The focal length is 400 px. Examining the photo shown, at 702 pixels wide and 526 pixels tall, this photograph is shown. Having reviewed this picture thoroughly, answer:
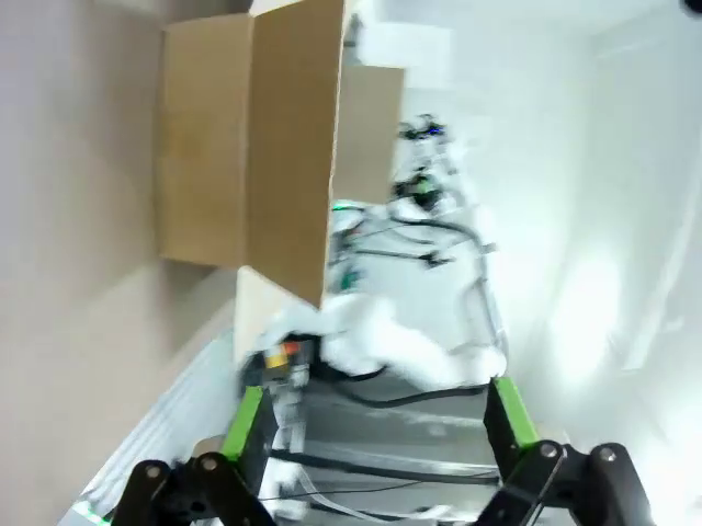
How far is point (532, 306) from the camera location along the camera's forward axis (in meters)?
3.307

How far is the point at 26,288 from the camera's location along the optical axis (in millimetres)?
223

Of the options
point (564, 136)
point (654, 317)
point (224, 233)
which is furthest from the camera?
point (564, 136)

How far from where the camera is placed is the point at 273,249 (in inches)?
13.93

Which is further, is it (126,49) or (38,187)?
(126,49)

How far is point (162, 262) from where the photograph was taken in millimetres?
411

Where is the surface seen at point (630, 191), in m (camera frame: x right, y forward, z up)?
(1.758, 2.053, 0.490)

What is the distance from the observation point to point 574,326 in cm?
266.8

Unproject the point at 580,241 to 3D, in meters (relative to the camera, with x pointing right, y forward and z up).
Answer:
(1.764, 2.717, 0.210)

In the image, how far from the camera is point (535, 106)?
2.789 meters

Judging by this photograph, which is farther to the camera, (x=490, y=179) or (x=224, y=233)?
(x=490, y=179)

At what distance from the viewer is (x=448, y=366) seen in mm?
961

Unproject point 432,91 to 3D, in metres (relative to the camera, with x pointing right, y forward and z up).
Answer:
(0.656, 2.956, 1.430)

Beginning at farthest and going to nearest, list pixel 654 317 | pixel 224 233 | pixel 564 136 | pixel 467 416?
pixel 467 416
pixel 564 136
pixel 654 317
pixel 224 233

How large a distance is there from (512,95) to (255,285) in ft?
10.101

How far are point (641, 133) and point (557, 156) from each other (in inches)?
38.03

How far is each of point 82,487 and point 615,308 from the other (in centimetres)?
266.6

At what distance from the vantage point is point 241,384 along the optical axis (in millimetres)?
1077

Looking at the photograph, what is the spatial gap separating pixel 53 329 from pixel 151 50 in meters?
0.268

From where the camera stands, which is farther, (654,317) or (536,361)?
(536,361)

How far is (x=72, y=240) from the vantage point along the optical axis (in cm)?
26.8

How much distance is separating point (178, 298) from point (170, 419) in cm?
39.3

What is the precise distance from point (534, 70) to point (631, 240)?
1.579 meters
